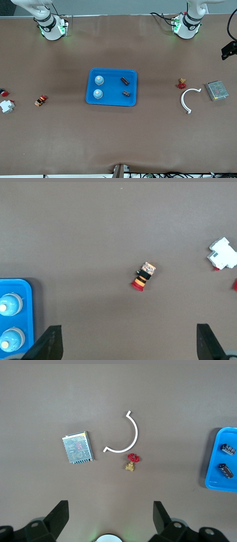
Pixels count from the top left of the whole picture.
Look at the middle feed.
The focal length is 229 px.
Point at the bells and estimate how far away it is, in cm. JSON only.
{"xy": [9, 305], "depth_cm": 61.9}
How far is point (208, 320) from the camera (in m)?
0.636
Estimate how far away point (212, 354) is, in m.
0.114
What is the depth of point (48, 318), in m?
0.656
